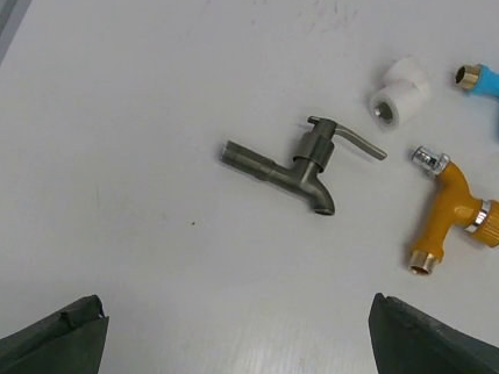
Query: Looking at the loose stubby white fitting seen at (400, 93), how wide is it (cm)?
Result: 5.5 centimetres
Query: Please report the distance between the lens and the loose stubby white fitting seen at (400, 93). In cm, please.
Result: 39.0 centimetres
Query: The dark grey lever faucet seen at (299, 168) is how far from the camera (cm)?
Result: 37.9 centimetres
